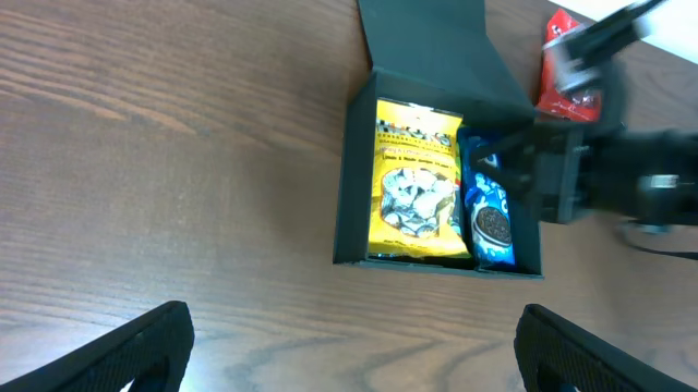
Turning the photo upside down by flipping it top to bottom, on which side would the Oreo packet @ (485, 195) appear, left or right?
Right.

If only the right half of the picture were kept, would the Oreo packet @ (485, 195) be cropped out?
No.

